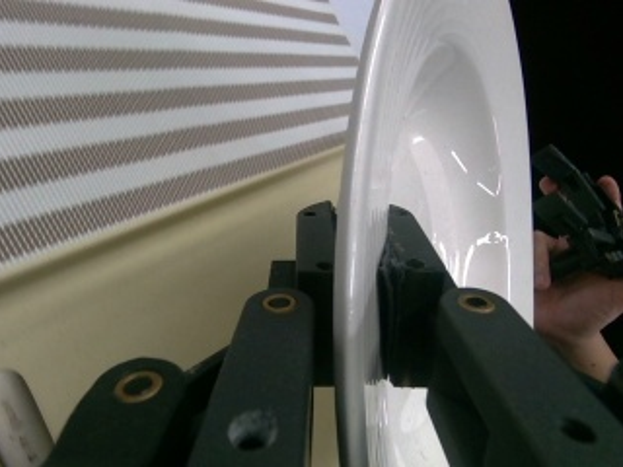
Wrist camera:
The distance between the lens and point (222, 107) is 24 cm.
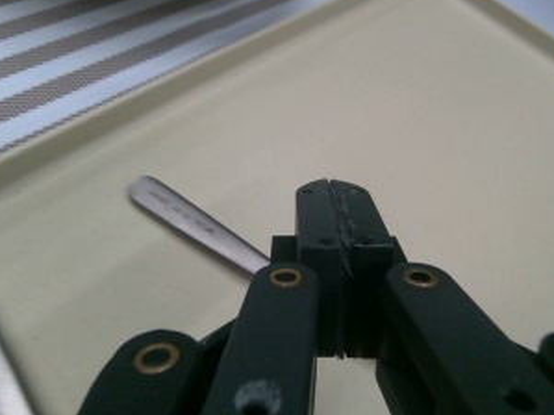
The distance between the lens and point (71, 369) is 12 cm.
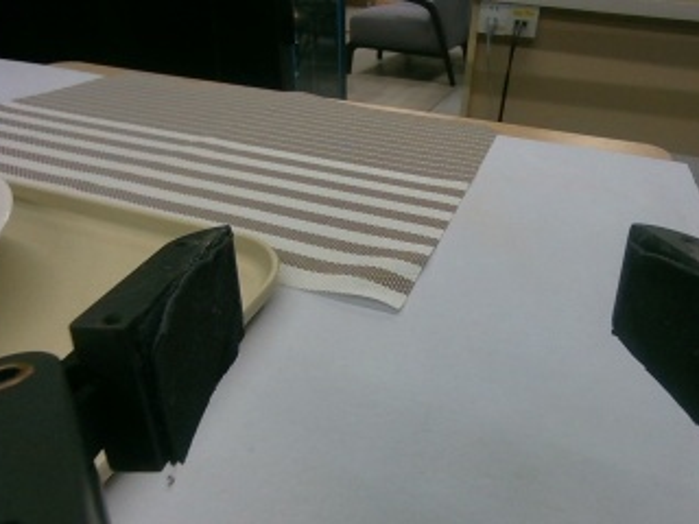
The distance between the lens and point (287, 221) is 29 cm.
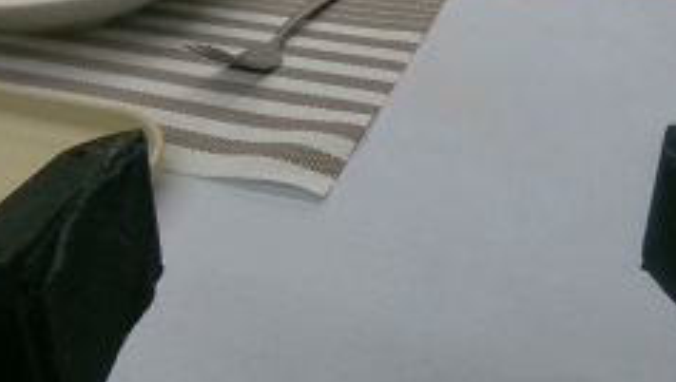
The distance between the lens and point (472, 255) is 20 cm.
